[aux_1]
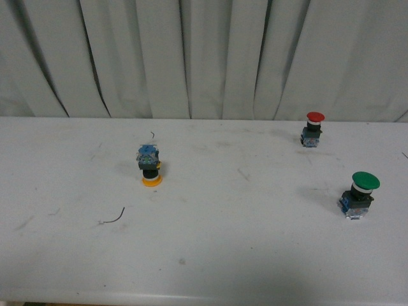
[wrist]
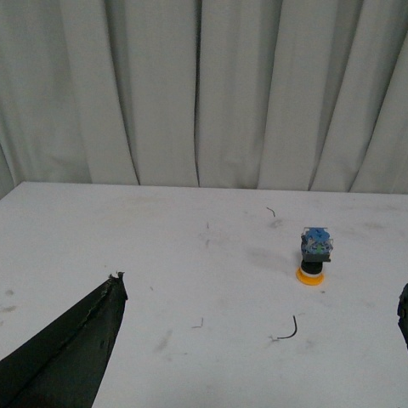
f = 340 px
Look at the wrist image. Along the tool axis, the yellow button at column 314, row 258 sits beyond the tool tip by 0.275 metres.
